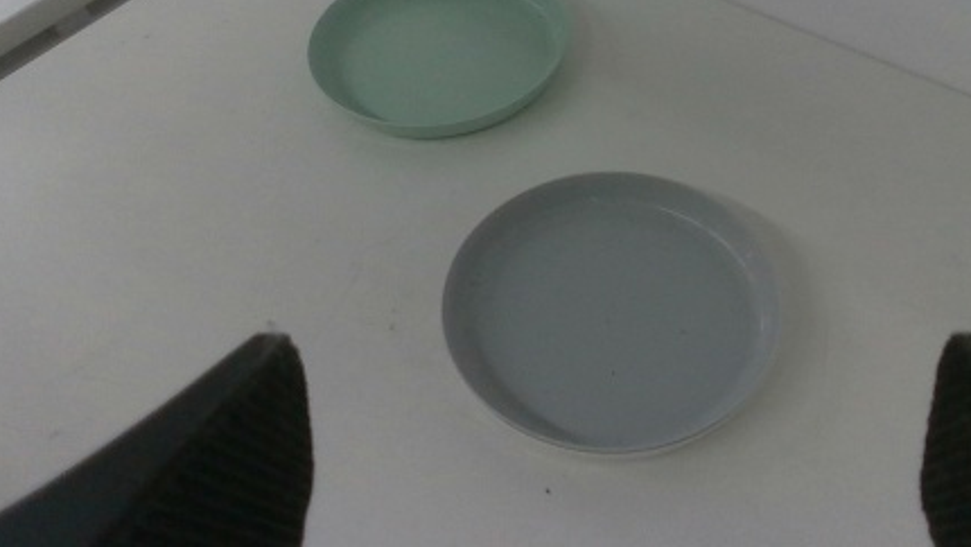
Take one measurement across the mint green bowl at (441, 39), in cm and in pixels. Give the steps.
Real span ≈ 17.9 cm
Opposite edges: (310, 48), (565, 48)
Span in pixels = 565 − 310 = 255 px
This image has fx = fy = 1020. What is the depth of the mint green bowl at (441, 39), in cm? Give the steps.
Distance from the camera = focal length × real span / span in pixels = 1020 × 17.9 / 255 = 71.6 cm
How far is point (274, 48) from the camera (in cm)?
75.1
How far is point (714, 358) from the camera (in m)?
0.55
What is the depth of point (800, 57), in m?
0.72
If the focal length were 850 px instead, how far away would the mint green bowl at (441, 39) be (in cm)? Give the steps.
Distance from the camera = focal length × real span / span in pixels = 850 × 17.9 / 255 = 59.7 cm
